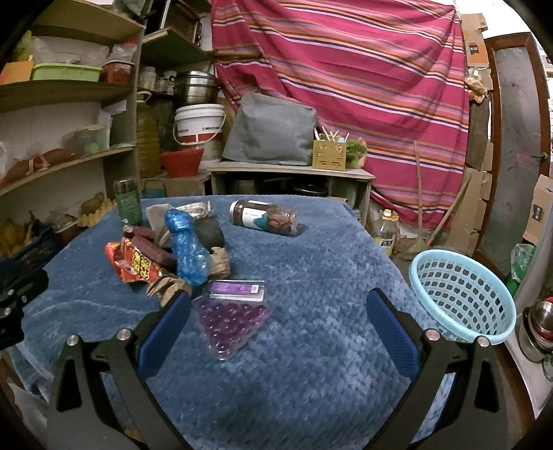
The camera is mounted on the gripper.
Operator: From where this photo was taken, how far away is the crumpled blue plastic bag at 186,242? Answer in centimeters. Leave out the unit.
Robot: 25.5
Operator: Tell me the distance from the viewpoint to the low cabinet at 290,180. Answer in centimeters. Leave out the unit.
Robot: 106.6
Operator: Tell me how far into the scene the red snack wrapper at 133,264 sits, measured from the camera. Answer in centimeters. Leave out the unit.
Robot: 26.4
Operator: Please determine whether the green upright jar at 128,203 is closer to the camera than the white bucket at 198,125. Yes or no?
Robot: yes
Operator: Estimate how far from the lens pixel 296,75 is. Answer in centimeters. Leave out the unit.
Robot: 103.9
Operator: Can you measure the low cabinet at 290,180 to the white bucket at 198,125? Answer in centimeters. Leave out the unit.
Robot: 58.2
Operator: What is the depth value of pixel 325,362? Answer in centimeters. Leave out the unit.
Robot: 17.0
